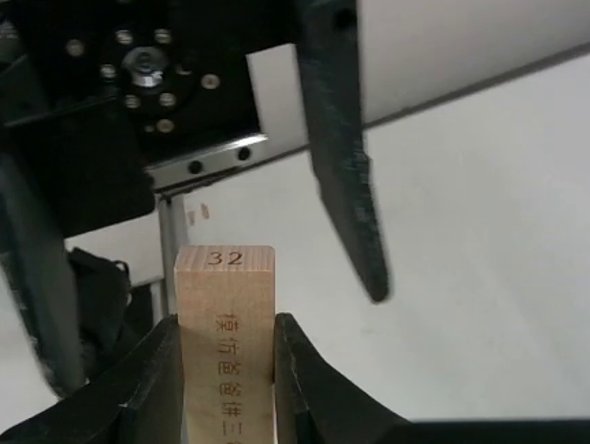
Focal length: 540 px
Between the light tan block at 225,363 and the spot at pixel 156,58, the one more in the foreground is the light tan block at 225,363.
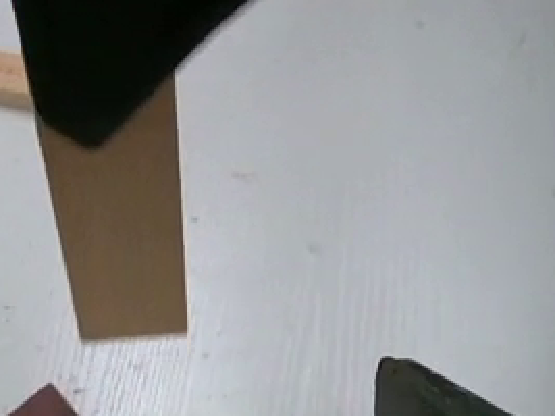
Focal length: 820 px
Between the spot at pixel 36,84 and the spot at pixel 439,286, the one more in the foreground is the spot at pixel 36,84.
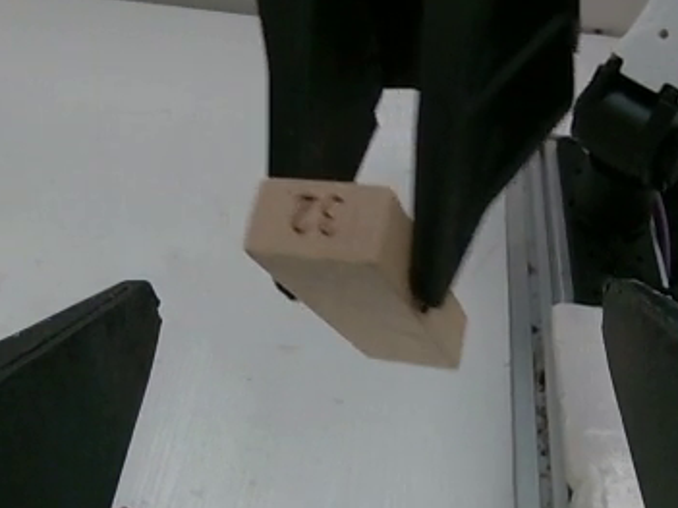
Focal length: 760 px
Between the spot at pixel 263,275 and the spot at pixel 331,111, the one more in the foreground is the spot at pixel 331,111.
